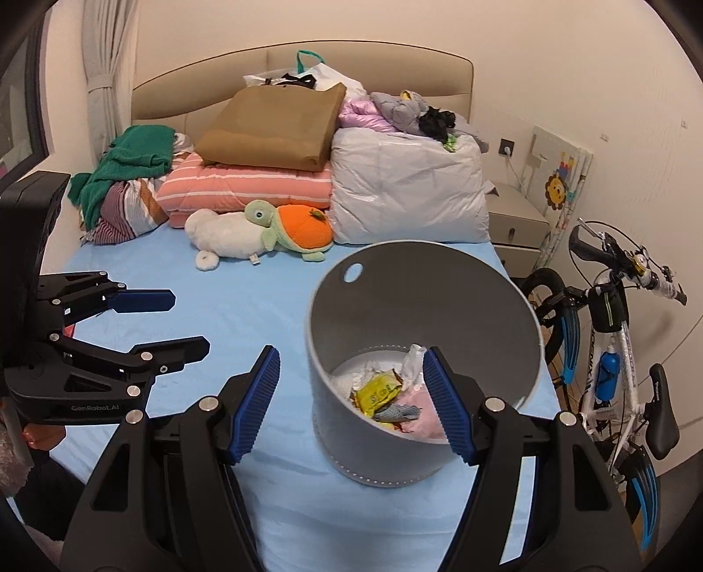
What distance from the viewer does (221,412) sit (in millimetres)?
75

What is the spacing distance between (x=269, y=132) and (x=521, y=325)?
29.55 inches

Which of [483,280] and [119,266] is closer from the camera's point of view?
[483,280]

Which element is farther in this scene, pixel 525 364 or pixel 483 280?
pixel 483 280

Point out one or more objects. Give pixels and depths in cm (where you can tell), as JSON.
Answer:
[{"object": "snack bag", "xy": [378, 392], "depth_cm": 35.6}, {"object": "grey bin", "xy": [422, 317], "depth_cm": 37.2}, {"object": "bicycle", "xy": [615, 317]}]

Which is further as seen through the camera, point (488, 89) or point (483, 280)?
point (488, 89)

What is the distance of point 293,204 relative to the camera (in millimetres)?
719

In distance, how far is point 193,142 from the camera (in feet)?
3.282

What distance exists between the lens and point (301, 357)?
495 mm

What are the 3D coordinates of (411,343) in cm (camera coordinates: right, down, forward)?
(10.2, 10.1, 43.8)

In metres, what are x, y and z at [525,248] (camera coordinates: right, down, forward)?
(0.845, -0.170, 1.113)

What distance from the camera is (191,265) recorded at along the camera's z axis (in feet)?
2.227

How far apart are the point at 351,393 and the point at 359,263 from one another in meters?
0.226

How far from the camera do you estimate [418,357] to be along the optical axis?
415mm

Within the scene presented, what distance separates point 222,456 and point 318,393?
14.7 centimetres

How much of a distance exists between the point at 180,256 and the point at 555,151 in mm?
1591

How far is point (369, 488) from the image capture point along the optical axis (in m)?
0.322

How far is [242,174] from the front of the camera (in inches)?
27.76
